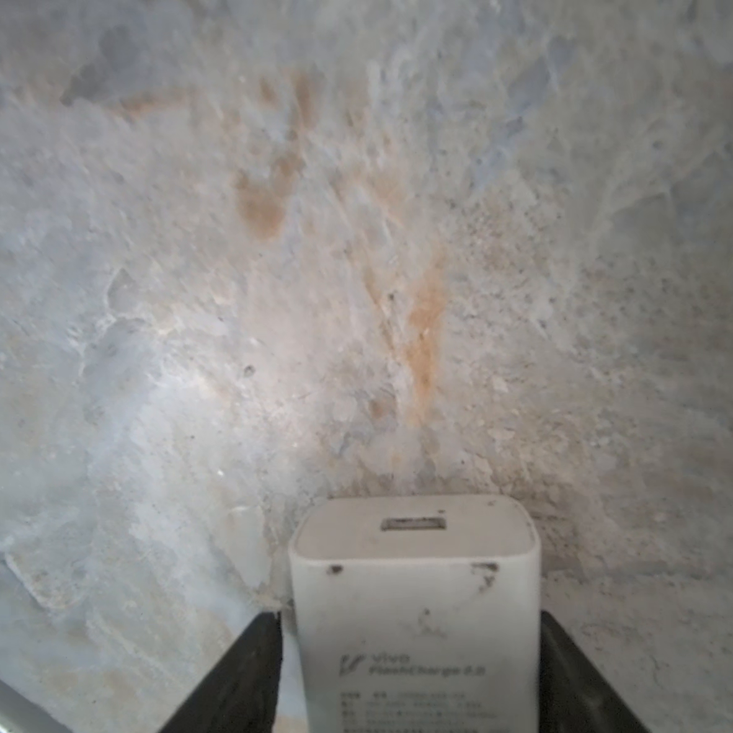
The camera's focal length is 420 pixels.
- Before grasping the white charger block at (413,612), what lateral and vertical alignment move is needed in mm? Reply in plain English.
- The alignment correction needed for the white charger block at (413,612) in the gripper's frame is 2mm to the right and 23mm up.
